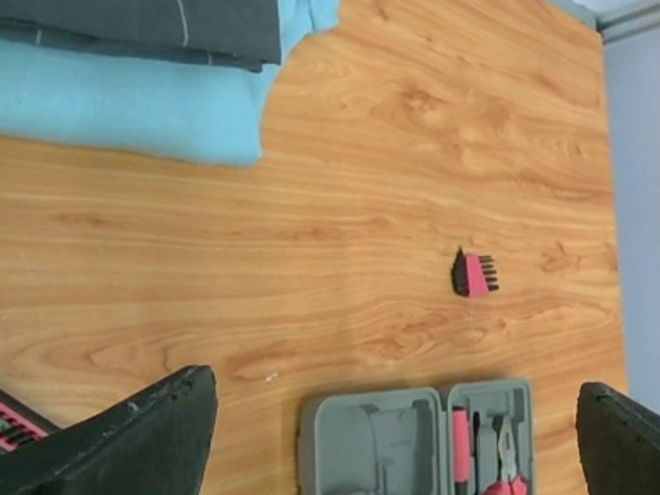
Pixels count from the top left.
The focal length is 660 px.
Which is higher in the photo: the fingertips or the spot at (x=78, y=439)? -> the fingertips
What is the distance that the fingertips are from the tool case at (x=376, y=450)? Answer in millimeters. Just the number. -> 318
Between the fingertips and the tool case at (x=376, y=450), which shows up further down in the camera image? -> the tool case at (x=376, y=450)
